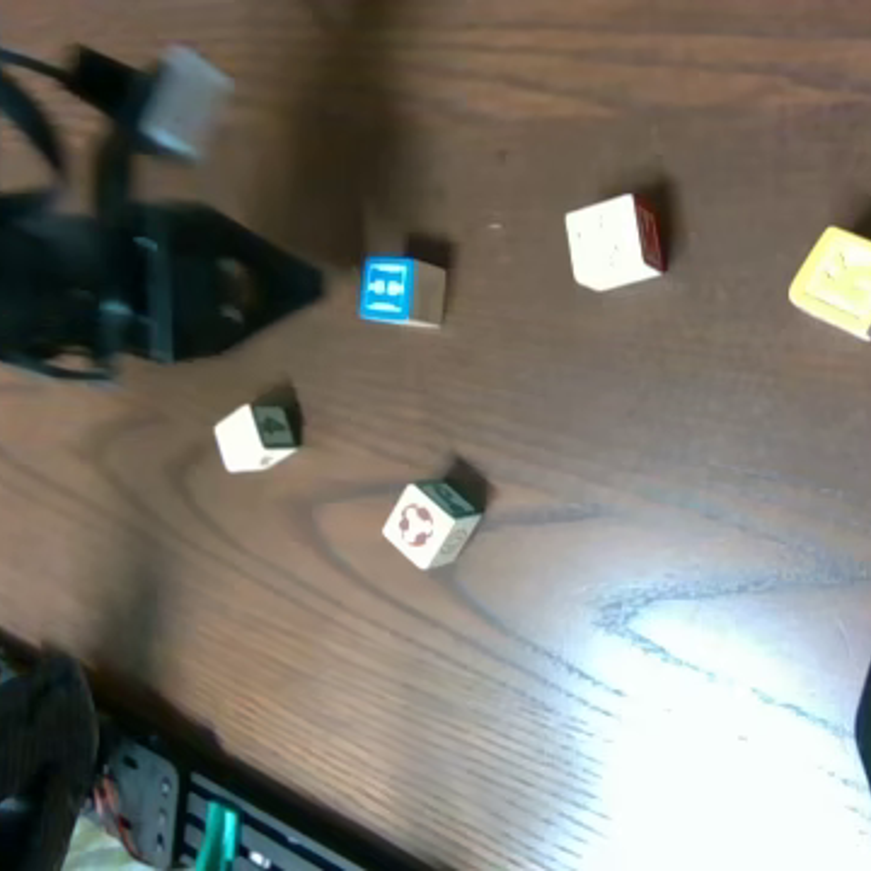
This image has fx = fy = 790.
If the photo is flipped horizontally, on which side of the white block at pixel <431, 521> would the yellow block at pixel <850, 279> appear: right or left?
left
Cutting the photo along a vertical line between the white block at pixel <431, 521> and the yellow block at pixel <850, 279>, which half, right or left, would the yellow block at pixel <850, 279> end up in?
right
